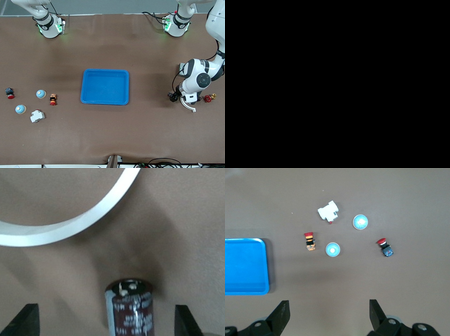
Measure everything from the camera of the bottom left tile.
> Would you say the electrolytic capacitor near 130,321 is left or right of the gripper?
Right.
